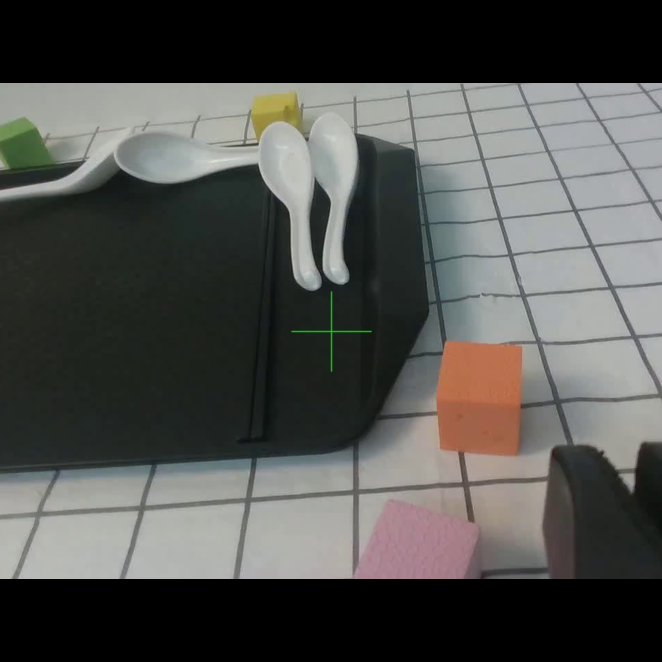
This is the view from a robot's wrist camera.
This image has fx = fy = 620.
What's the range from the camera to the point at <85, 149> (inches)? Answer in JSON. {"answer_in": 21.4}
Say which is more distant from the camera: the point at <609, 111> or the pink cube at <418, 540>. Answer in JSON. {"answer": "point at <609, 111>"}
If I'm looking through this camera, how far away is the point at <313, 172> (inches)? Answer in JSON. {"answer_in": 16.5}
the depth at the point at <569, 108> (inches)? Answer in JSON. {"answer_in": 18.5}
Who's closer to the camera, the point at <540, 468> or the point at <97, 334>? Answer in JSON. {"answer": "point at <540, 468>"}
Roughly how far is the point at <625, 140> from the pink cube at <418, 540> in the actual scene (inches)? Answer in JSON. {"answer_in": 13.4}
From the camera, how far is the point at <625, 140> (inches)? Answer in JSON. {"answer_in": 16.9}
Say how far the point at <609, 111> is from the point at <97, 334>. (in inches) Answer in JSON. {"answer_in": 15.3}
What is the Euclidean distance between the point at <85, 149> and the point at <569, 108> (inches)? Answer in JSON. {"answer_in": 15.6}
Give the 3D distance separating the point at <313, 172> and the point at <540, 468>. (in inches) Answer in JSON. {"answer_in": 9.8}
